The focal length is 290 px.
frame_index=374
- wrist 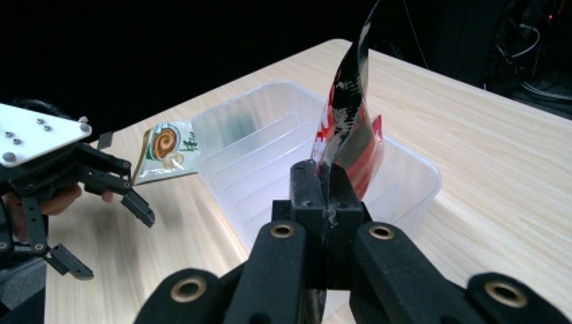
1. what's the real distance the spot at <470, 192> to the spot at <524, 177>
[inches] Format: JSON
{"result_in": 2.4}
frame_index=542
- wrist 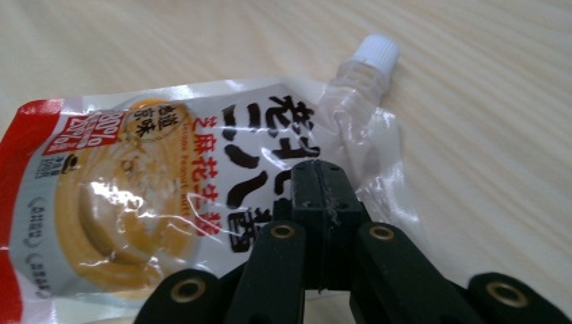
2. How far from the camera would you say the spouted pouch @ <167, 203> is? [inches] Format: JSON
{"result_in": 3.4}
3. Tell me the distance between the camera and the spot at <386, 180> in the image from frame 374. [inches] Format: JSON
{"result_in": 11.0}
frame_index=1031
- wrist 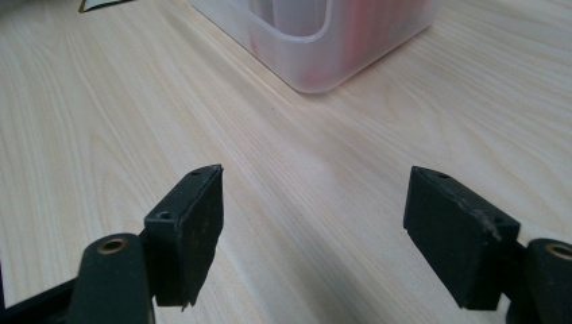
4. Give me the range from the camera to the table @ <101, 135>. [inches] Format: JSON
{"result_in": 8.3}
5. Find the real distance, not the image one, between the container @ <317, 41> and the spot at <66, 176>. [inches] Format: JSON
{"result_in": 7.2}
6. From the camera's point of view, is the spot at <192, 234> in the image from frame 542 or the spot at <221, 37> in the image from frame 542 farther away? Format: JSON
{"result": "spot at <221, 37> in the image from frame 542"}
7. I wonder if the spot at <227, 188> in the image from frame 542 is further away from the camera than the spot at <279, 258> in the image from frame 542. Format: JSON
{"result": true}
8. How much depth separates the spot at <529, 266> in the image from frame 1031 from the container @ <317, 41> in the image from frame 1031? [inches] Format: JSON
{"result_in": 3.6}
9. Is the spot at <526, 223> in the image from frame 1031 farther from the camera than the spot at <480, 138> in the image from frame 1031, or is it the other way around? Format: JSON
{"result": "spot at <480, 138> in the image from frame 1031"}
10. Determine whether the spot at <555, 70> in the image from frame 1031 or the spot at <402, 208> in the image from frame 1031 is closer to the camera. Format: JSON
{"result": "spot at <402, 208> in the image from frame 1031"}
